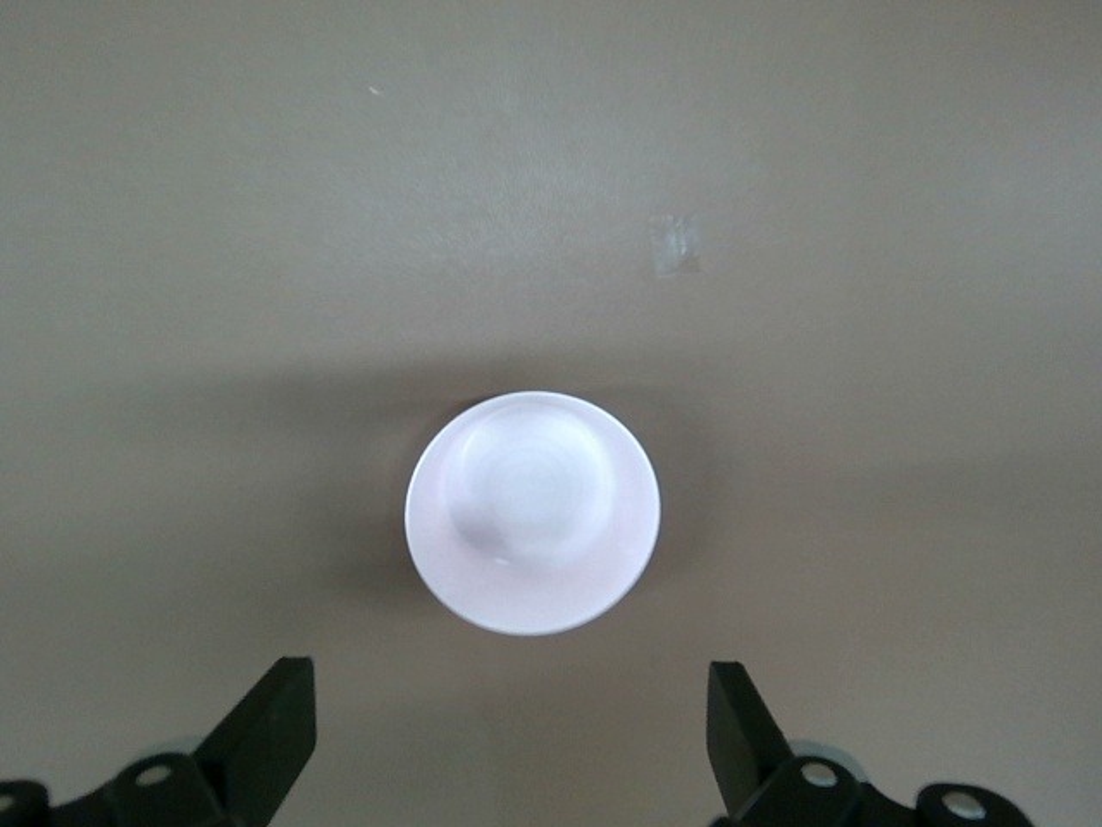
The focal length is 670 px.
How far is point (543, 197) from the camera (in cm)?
32.5
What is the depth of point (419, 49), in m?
0.305
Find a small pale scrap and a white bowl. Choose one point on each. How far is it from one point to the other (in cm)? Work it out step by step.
Small pale scrap: pixel (675, 233), depth ≈ 33.7 cm
White bowl: pixel (534, 509), depth ≈ 35.5 cm
Gap in the image plane ≈ 15.9 cm
Depth gap = 35.5 - 33.7 = 1.8 cm
Total distance = √(gap in the image plane² + depth gap²) = √(15.9² + 1.8²) = 16.0 cm
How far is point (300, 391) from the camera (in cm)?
32.9
